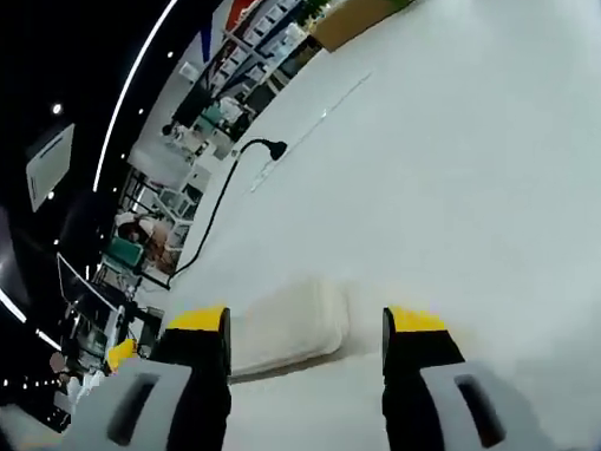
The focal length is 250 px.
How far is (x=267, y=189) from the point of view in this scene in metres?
0.426

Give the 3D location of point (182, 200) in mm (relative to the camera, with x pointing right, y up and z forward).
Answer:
(-1729, 342, 3368)

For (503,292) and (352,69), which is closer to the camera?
(503,292)

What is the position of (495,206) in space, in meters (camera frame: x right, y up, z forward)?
(0.118, 0.008, 0.118)

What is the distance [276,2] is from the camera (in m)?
3.616

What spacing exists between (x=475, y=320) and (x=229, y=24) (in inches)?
243.20

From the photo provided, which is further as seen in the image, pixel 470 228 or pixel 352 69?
pixel 352 69

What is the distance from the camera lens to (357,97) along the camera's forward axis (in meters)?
0.331

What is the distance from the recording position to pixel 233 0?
362.7cm

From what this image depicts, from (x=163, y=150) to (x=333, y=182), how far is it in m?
6.323

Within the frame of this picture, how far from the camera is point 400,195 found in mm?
187

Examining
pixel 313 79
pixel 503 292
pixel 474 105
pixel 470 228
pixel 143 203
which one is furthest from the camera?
pixel 143 203

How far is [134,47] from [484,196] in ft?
16.237

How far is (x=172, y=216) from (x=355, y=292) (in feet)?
8.170

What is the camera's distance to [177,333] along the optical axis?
8.2 centimetres

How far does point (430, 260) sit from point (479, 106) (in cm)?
13.5

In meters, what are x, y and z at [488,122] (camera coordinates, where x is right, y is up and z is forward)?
(0.144, 0.074, 0.139)

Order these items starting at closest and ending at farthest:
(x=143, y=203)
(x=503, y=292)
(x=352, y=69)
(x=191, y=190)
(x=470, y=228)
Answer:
(x=503, y=292) → (x=470, y=228) → (x=352, y=69) → (x=191, y=190) → (x=143, y=203)

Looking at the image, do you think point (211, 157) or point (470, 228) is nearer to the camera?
point (470, 228)

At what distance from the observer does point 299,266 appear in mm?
250

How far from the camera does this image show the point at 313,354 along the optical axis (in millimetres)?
167

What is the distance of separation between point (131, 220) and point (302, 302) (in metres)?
2.548

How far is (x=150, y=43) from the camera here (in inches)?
111.66
